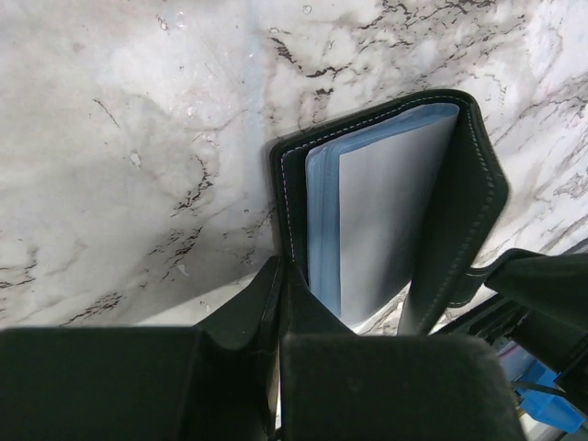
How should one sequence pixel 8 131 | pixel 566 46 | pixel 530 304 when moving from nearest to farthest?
pixel 8 131 → pixel 530 304 → pixel 566 46

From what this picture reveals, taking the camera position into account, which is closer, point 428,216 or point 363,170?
point 363,170

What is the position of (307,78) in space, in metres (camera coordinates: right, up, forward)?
(0.003, 0.047, 0.115)

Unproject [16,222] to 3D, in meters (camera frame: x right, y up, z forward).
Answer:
(-0.073, 0.001, 0.093)

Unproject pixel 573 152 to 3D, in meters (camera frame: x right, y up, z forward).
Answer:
(0.204, 0.054, 0.261)

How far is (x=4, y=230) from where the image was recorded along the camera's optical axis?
9.2 cm

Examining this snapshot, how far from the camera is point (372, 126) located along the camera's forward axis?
0.130 metres

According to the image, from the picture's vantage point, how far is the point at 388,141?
0.125m

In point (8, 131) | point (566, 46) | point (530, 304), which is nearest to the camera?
point (8, 131)

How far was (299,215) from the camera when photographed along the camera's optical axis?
133 mm

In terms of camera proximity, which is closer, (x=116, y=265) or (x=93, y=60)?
(x=93, y=60)

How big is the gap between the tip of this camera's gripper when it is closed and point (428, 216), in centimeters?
7.1

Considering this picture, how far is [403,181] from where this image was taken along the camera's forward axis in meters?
0.142

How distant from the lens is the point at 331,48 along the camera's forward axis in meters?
0.113

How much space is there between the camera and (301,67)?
0.111 m

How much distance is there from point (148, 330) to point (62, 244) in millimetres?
87

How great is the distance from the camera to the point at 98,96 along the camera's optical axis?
3.44 inches

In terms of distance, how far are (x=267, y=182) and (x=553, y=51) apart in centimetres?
16.4

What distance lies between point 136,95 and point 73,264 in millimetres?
54

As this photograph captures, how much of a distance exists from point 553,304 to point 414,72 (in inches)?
4.15

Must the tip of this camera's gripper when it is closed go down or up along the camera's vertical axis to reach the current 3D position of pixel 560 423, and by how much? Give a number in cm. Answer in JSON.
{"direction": "down", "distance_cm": 38.6}

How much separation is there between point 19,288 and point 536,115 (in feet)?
0.828

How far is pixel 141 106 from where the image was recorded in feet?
0.307

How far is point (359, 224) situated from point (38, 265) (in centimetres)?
10.8

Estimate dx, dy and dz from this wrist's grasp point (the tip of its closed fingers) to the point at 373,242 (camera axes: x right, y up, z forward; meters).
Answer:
(0.039, 0.011, 0.005)

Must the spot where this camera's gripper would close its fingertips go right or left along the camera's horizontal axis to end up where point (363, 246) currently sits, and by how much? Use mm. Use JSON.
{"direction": "right", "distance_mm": 35}

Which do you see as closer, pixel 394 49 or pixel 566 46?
pixel 394 49
